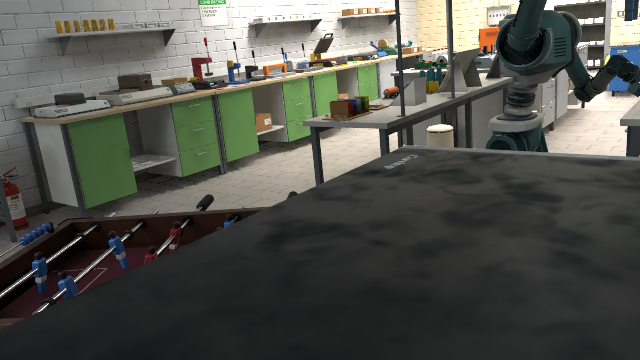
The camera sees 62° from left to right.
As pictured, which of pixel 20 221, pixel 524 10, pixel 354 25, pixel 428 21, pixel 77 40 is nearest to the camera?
pixel 524 10

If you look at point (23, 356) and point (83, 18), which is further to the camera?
point (83, 18)

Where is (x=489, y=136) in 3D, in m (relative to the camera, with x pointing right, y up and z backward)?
(1.617, 0.415, -5.125)

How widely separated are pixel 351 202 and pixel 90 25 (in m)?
5.521

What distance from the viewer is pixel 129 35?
549.4 centimetres

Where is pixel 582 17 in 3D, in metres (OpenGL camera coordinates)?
(5.722, 3.542, -11.709)

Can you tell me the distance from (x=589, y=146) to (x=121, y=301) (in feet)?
19.218

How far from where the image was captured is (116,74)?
5416 mm

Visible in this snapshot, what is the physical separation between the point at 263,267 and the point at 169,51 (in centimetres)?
604.9

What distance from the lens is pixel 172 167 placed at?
5.327 m

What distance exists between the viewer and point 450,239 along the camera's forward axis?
10.37 inches

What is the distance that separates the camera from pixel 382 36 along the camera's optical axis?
9370 mm

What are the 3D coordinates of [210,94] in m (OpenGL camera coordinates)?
(-1.104, 0.862, -5.416)

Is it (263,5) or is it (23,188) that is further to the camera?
(263,5)

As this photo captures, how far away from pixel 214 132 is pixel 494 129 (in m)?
3.919

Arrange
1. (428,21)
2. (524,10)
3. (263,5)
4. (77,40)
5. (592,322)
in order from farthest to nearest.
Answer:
(428,21) > (263,5) > (77,40) > (524,10) > (592,322)

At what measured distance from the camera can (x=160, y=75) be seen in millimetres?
5830

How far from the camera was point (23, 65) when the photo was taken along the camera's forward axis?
4704mm

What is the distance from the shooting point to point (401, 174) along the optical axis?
387 mm

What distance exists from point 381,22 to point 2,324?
897.5 cm

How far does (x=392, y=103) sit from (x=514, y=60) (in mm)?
1381

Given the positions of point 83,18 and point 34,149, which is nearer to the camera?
point 34,149

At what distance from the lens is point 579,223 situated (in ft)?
0.877
